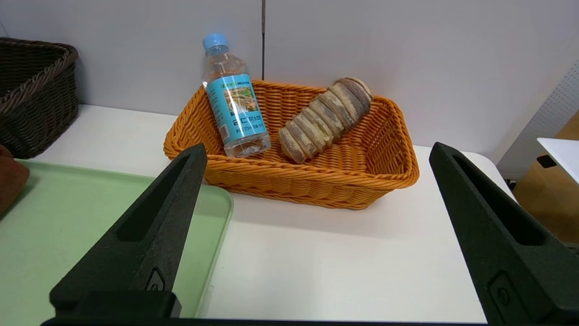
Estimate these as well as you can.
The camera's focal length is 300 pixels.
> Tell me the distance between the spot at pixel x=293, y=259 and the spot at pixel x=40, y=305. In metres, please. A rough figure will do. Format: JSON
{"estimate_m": 0.25}
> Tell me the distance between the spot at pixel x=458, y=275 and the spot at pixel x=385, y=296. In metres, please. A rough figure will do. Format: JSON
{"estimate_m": 0.10}
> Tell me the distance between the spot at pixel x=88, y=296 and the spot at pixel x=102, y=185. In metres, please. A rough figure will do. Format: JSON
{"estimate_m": 0.39}
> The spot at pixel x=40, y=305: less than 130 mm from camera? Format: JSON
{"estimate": false}
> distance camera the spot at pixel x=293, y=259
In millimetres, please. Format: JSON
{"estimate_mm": 336}
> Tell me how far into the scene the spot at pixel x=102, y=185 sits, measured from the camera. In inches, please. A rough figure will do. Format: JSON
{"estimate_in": 15}
